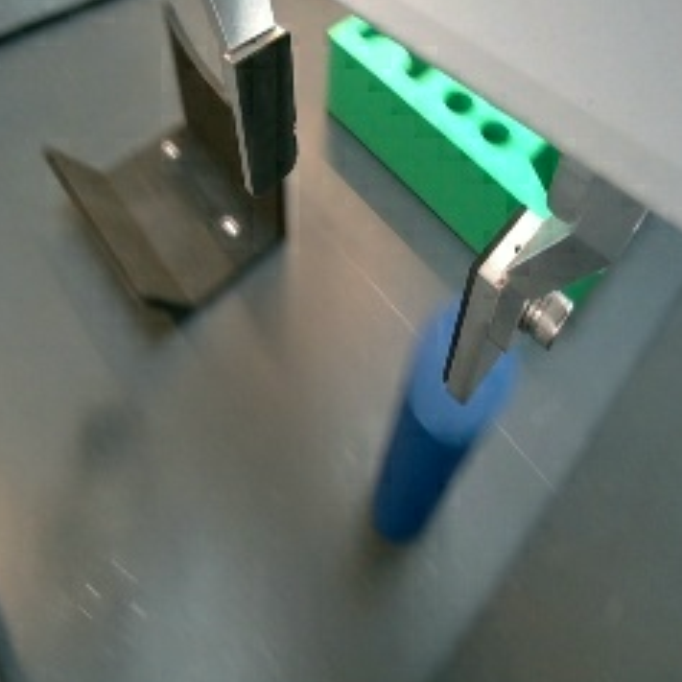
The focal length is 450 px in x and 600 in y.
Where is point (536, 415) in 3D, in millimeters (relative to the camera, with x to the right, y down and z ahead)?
(119, 34, 273)

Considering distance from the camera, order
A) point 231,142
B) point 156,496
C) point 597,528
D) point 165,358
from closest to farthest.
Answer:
1. point 597,528
2. point 156,496
3. point 165,358
4. point 231,142

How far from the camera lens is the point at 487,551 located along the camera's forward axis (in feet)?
0.780

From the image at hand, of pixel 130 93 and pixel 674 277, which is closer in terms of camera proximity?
pixel 674 277

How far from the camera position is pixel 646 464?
0.228 metres

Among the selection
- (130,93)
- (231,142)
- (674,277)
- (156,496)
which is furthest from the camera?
(130,93)

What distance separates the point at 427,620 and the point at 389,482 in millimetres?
64

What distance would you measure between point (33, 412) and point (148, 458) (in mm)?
72

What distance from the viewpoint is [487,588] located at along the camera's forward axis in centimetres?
23.0

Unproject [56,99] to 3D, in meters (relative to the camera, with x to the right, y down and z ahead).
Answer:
(-0.233, -0.149, 0.363)

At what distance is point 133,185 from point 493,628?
0.308 m

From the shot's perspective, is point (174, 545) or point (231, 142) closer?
point (174, 545)

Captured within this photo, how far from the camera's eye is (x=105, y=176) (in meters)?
0.321

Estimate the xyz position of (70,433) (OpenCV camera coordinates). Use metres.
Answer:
(-0.151, 0.039, 0.248)

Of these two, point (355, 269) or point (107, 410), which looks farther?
point (355, 269)

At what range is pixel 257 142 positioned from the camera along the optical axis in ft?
0.463

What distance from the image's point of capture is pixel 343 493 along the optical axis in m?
0.245

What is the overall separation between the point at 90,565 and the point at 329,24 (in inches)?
15.68

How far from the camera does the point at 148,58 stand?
1.293ft

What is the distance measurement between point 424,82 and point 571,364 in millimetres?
178

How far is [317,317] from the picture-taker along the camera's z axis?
0.292 metres

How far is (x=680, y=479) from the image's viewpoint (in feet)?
0.697

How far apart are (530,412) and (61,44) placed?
44.7cm
